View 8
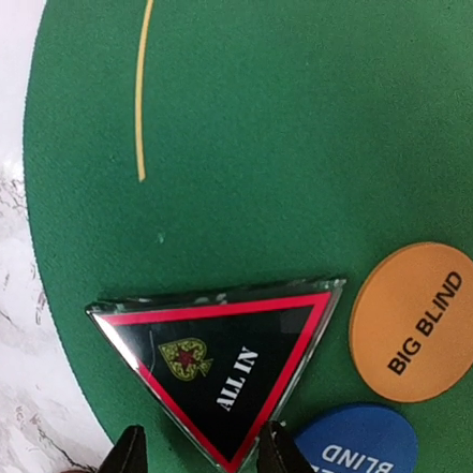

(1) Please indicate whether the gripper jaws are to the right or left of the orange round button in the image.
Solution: left
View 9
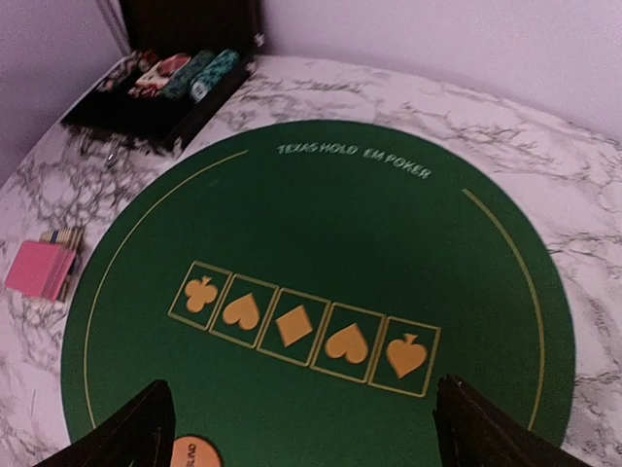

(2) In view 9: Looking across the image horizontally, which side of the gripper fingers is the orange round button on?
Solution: left
